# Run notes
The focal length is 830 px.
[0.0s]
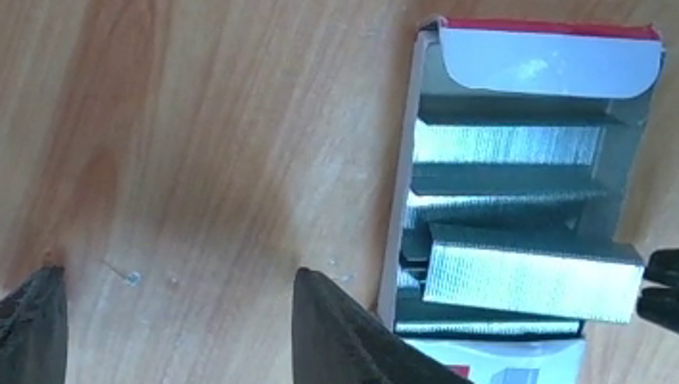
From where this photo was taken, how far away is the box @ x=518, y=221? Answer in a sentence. The depth at the box @ x=518, y=221 is 15.6cm.
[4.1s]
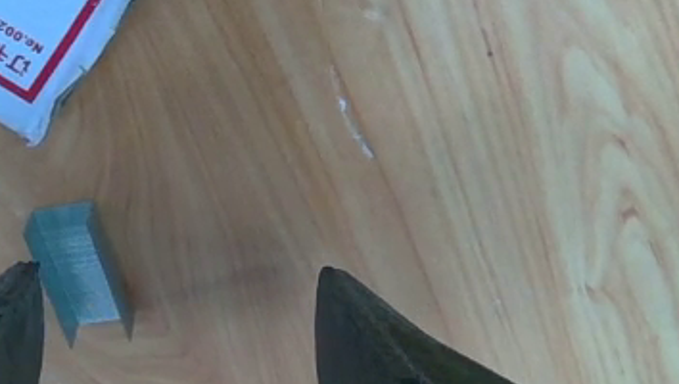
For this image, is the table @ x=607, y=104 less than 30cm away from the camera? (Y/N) Y.
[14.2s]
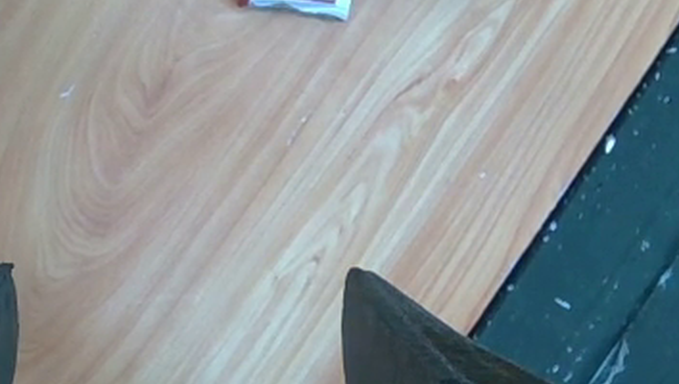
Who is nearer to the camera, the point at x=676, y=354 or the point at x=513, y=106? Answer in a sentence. Depth-wise, of the point at x=676, y=354 and the point at x=513, y=106, the nearer is the point at x=513, y=106.
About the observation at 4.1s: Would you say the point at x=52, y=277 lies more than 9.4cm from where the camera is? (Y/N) Y.
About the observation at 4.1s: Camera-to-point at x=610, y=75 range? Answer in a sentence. The point at x=610, y=75 appears at a camera distance of 14.4cm.
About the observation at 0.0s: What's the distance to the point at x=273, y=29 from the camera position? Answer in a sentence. In camera coordinates, the point at x=273, y=29 has a depth of 13.8cm.
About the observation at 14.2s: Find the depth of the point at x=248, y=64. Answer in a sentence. From the lens, the point at x=248, y=64 is about 30.7cm away.
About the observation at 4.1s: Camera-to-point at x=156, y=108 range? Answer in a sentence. The distance between the lens and the point at x=156, y=108 is 13.9cm.
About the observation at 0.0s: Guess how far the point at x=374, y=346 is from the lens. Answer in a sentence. Looking through the camera, the point at x=374, y=346 is about 10.8cm away.
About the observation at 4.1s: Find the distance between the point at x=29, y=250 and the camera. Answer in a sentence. The point at x=29, y=250 has a depth from the camera of 15.3cm.
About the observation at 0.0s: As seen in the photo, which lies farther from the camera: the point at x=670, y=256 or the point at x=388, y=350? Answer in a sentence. Measured from the camera, the farther of the point at x=670, y=256 and the point at x=388, y=350 is the point at x=670, y=256.
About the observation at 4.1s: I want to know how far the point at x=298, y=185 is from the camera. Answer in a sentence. The photo places the point at x=298, y=185 at a depth of 15.0cm.
